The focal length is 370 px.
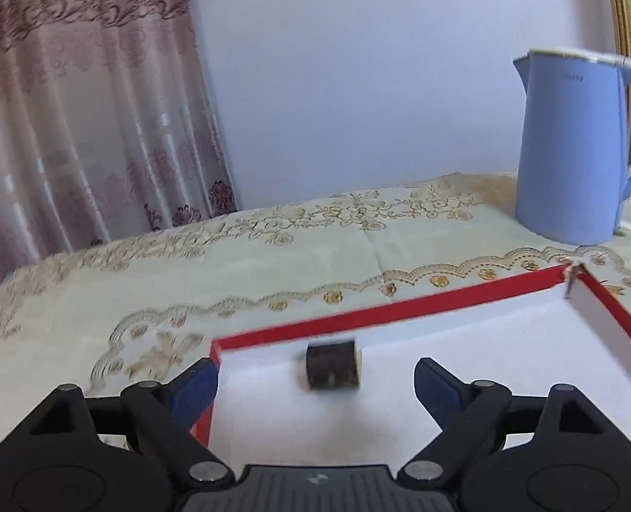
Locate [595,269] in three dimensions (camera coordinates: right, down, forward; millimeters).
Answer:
(307, 10, 317)

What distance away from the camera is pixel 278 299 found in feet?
1.182

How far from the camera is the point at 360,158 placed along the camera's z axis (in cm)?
115.7

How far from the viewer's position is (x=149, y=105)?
1.001 meters

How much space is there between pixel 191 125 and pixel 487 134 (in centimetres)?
96.6

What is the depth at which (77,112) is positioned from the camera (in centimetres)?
73.9

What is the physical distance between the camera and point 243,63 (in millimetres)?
1077

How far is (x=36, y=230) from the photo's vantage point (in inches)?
27.78

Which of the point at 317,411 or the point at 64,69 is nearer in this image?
the point at 317,411

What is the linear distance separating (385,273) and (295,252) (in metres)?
0.119

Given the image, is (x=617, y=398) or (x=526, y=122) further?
(x=526, y=122)

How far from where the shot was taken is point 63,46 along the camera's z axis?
0.640 metres

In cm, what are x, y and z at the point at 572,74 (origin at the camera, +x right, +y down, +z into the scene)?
(27.8, -20.2, 29.0)

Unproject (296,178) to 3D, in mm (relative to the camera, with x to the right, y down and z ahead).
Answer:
(-65, -266, 1244)

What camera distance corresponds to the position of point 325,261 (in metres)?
0.411

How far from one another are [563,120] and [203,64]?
1145 millimetres

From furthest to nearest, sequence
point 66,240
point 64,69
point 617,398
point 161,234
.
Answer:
point 66,240
point 64,69
point 161,234
point 617,398

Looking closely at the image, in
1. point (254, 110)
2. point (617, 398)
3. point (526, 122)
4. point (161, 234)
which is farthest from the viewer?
point (254, 110)

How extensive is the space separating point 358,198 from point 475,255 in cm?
23.8

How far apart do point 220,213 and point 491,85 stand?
1025 mm

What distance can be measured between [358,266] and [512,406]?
12.35 inches

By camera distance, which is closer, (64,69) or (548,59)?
(548,59)

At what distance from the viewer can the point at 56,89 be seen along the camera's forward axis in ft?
2.176
